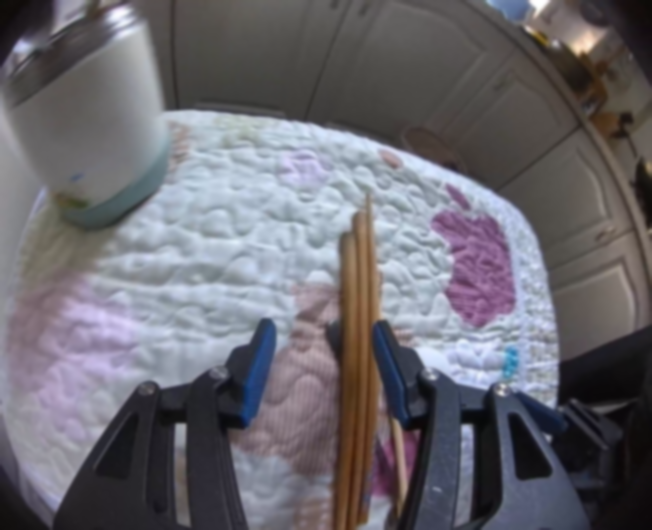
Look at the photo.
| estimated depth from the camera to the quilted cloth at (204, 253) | 13.6 cm |
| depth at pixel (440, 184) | 21.1 cm |
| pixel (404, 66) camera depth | 50.5 cm |
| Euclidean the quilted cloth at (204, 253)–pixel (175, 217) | 3.3 cm |
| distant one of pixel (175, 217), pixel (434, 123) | pixel (434, 123) |
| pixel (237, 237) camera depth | 14.5 cm |
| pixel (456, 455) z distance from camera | 4.1 cm |
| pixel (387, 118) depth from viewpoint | 70.2 cm |
